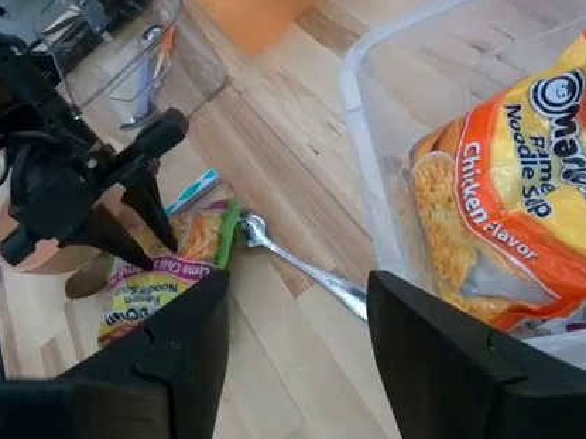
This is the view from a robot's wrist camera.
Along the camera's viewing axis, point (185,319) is 7.6 cm out.
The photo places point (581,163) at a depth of 21.8 cm.
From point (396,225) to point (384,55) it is 10.5 cm.
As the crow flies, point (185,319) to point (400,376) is 4.2 cm.
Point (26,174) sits 29.4 cm from the camera.
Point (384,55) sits 25.8 cm from the camera.
